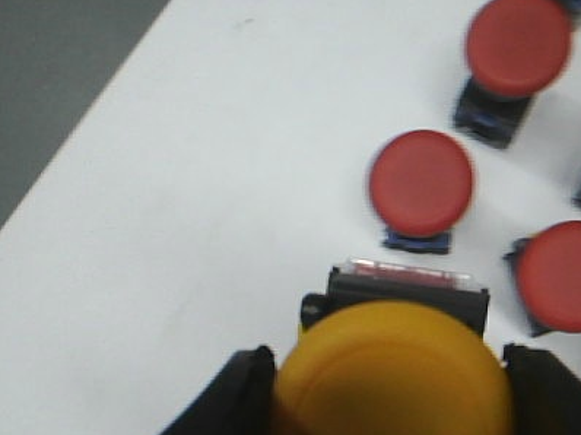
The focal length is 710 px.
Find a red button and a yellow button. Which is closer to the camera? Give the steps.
Red button: pixel (520, 32), depth ~ 25.2 cm
Yellow button: pixel (393, 432), depth ~ 10.8 cm
Depths: 10.8 < 25.2
Answer: yellow button
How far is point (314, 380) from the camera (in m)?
0.108
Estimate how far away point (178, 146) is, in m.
0.334
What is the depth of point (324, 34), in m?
0.338
